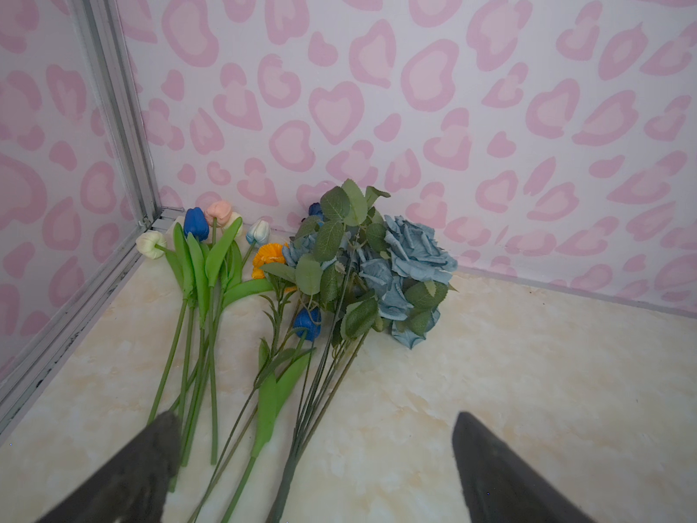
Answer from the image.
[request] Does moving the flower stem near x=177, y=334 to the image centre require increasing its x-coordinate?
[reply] Yes.
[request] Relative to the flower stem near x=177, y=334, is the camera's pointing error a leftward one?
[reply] No.
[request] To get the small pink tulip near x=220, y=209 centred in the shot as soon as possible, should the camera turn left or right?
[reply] Left.
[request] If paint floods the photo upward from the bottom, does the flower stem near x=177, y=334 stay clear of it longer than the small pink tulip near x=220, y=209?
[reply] No.
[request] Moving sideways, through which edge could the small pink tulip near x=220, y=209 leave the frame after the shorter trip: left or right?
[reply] Left.
